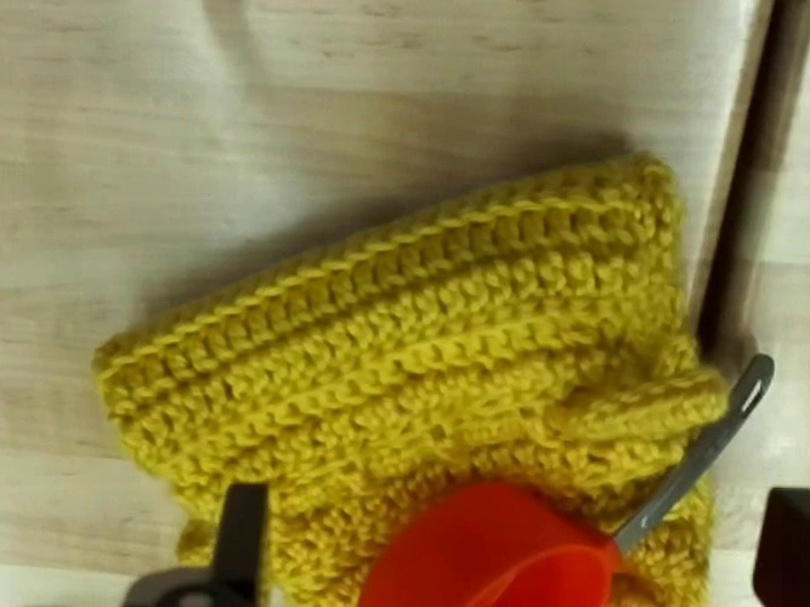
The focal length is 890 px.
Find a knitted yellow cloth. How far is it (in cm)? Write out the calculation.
Pixel: (454, 352)
Opposite edges: (187, 512), (680, 293)
Size in pixels = √((680 − 187)² + (512 − 293)²) = 539 px
True size ≈ 15.3 cm
Depth = focal length × true size / size in pixels = 890 × 15.3 / 539 = 25.3 cm
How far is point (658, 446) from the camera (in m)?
0.253
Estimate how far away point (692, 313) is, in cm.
28.1
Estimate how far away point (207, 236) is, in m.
0.285
